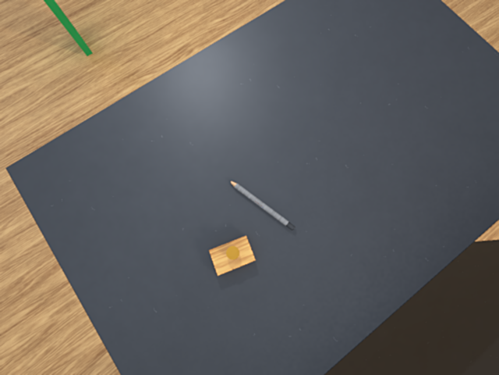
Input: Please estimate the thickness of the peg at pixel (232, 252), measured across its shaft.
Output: 2.2 cm
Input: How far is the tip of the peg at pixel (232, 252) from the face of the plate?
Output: 1.1 cm
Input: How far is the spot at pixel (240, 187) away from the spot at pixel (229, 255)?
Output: 12.4 cm
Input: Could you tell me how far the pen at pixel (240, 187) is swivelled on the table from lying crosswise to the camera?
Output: 37 deg
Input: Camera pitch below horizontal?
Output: 76 deg
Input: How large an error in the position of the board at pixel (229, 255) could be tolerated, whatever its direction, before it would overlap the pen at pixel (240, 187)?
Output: 5.8 cm
